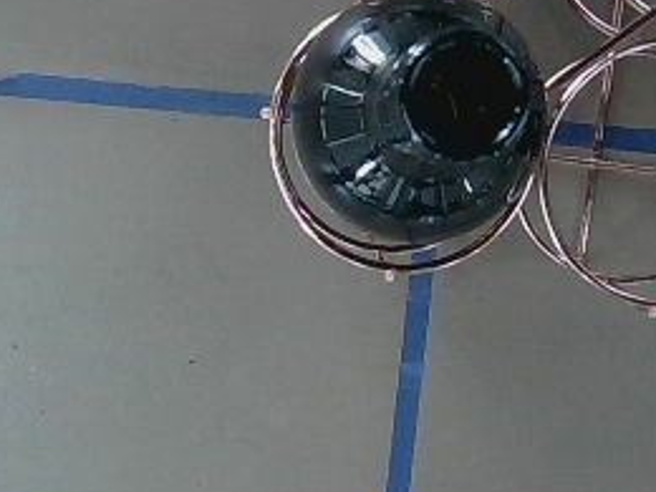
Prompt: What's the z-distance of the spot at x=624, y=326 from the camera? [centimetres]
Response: Depth: 49.1 centimetres.

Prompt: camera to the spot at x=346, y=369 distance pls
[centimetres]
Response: It's about 49.3 centimetres away.

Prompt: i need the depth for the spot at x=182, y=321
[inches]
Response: Somewhere near 19.3 inches.

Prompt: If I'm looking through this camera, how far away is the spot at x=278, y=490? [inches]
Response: I'd say 19.7 inches.

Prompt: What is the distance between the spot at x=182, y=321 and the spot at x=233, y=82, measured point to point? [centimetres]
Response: I'd say 10.3 centimetres.

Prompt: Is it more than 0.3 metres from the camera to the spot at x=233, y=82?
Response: Yes

